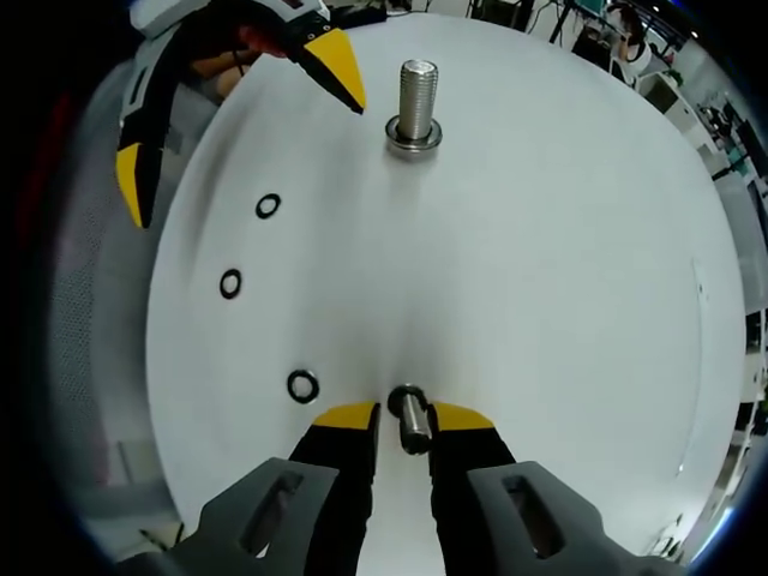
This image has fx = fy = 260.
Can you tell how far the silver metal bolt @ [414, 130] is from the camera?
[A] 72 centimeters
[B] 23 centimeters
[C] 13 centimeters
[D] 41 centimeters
[C] 13 centimeters
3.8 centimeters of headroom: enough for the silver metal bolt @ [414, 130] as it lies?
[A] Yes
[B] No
[B] No
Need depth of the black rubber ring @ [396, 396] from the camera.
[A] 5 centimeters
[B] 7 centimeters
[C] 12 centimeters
[C] 12 centimeters
